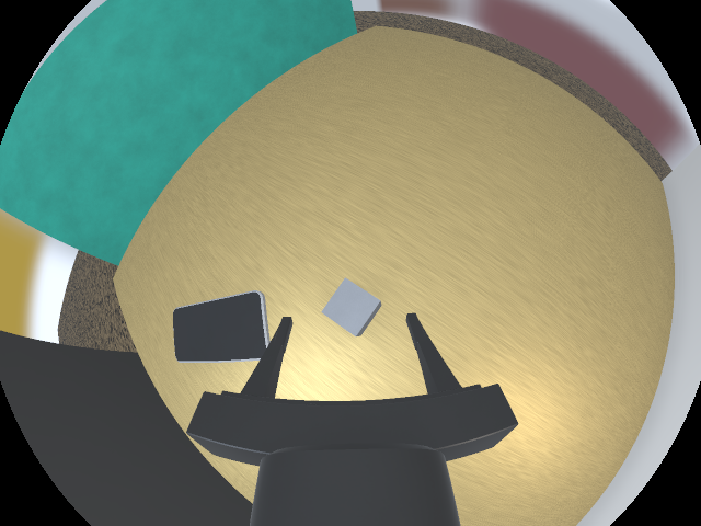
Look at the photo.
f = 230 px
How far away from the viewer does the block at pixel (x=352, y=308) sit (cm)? 17.3
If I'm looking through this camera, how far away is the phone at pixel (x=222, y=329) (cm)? 21.2
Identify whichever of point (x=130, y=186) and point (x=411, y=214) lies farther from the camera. point (x=130, y=186)
